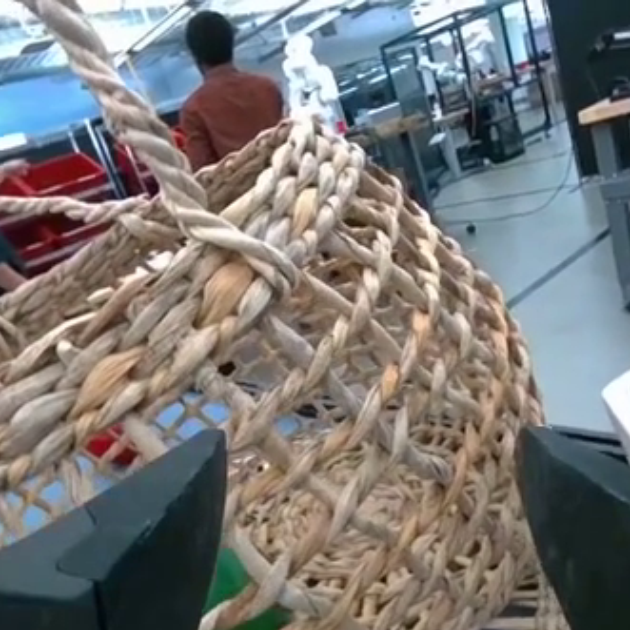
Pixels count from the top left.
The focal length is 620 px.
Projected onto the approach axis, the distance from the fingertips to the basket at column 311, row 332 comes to 3 in.
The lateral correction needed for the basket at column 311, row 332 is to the left.
